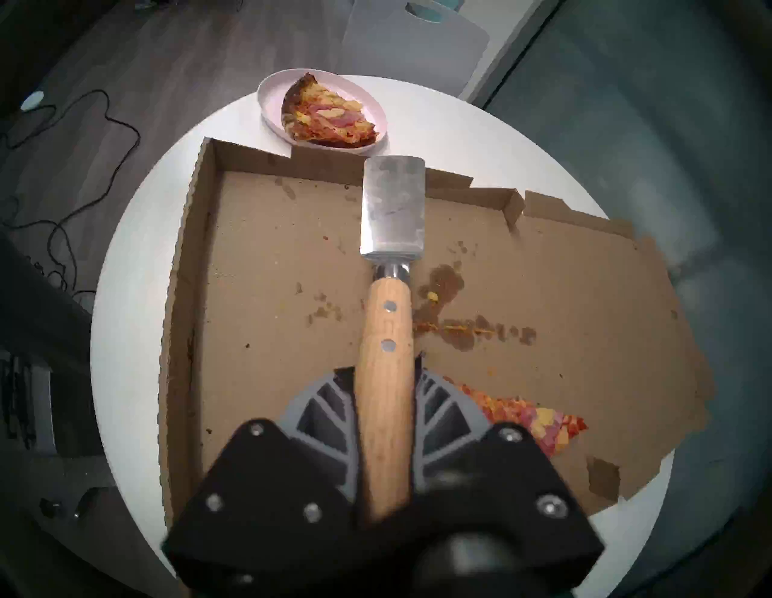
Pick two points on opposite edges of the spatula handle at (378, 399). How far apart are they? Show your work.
Actual size ≈ 1.9 cm
Edges: (355, 399), (412, 399)
Apparent size = 412 − 355 = 57 px
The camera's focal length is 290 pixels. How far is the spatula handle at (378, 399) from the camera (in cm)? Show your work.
Distance from the camera = focal length × actual size / apparent size = 290 × 1.9 / 57 = 9.7 cm
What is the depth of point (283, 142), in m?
0.359
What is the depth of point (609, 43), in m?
0.623
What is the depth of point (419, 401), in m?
0.093
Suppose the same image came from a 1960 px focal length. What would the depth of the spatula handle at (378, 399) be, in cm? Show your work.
Distance from the camera = focal length × actual size / apparent size = 1960 × 1.9 / 57 = 65.3 cm
